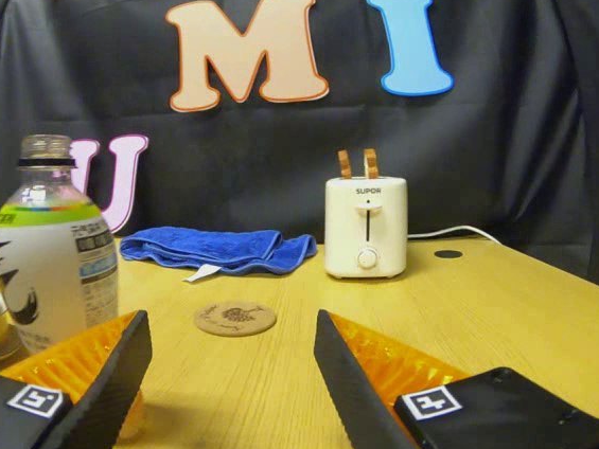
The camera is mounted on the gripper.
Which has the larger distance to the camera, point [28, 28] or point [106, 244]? point [28, 28]
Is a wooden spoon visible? no
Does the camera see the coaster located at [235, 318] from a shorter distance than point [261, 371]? no
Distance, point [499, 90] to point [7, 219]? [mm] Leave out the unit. 921
